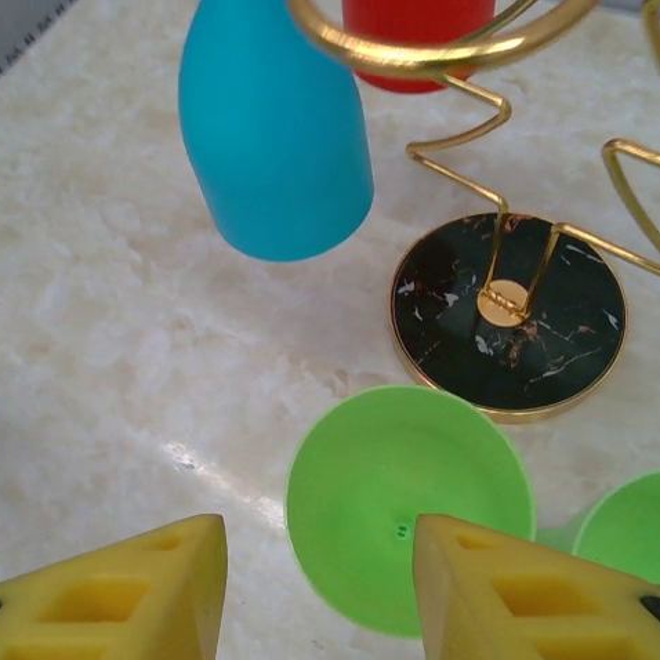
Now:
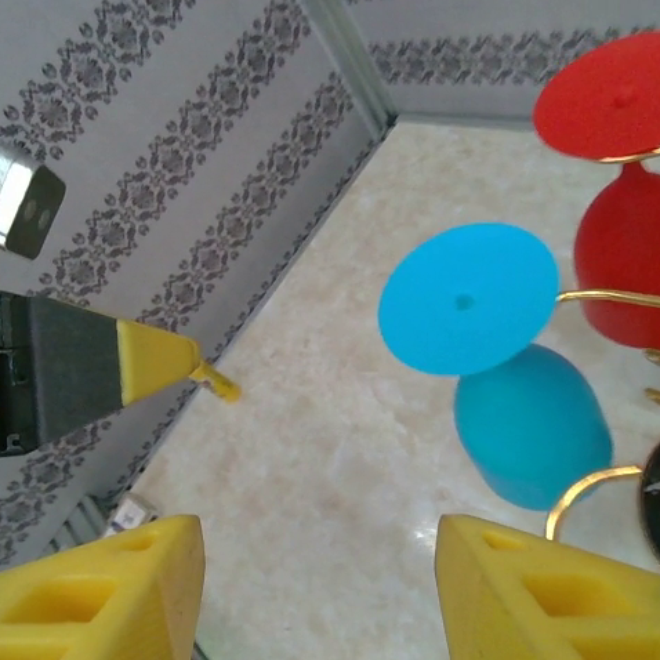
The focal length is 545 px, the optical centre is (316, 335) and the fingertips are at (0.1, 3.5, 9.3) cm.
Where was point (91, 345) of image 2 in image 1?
out of view
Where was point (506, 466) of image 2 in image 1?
[235, 176]
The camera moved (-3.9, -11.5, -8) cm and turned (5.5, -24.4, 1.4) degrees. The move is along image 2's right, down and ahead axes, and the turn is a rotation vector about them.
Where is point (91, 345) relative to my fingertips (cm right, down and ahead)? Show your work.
Same point in image 1: out of view, so can't triangulate
Depth by eye: about 21.4 cm
Right of the camera = (x - centre x) * depth / focal length = (91 - 316) * 21.4 / 545 = -8.8 cm
Down from the camera = (y - centre y) * depth / focal length = (345 - 335) * 21.4 / 545 = 0.4 cm
From the fingertips = (right, down, depth) - fingertips = (-8.8, 0.4, 21.4) - (0.1, 3.5, 9.3) = (-8.9, -3.1, 12.1) cm
Would closing now pinch that exact spot? no
